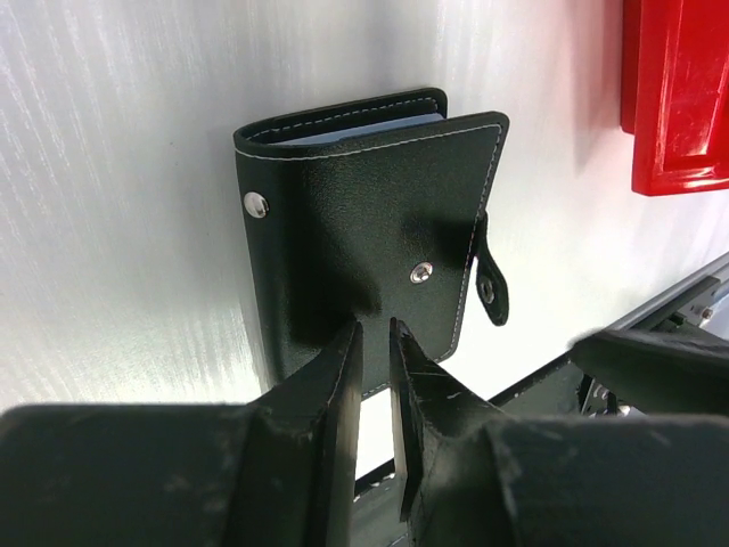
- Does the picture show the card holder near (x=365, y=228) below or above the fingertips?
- above
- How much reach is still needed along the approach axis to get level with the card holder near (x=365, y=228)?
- 0.010 m
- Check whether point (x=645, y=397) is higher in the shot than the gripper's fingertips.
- no
